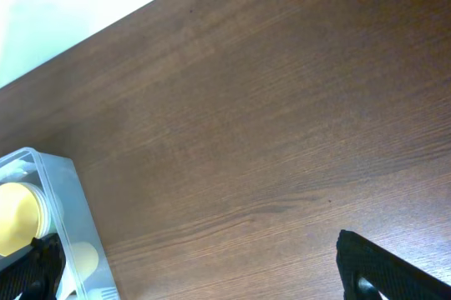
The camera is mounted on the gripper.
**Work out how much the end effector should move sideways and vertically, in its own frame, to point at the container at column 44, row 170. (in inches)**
left by 9.1, down by 5.1

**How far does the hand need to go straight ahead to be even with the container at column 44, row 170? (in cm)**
28.8

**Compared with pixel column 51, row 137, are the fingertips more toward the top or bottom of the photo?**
bottom

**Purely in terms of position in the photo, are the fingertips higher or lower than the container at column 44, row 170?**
lower

